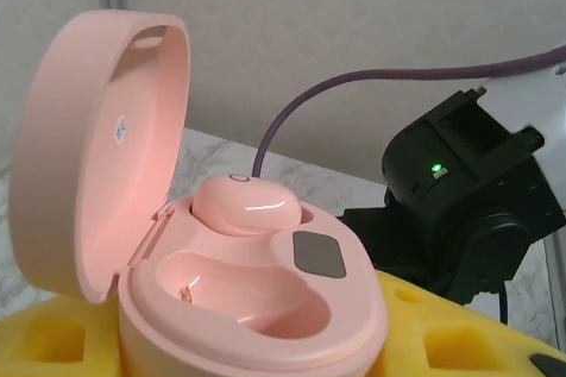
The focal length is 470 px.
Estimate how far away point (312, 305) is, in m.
0.07
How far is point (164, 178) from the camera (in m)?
0.10
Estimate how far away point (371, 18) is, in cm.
65.3
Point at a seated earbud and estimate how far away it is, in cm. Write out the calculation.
Pixel: (245, 205)
Edges: (193, 205), (300, 205)
Span in the image = 300 - 193 = 107 px
Physical span ≈ 2.1 cm
Depth = focal length · physical span / span in the image = 470 · 2.1 / 107 = 9.2 cm
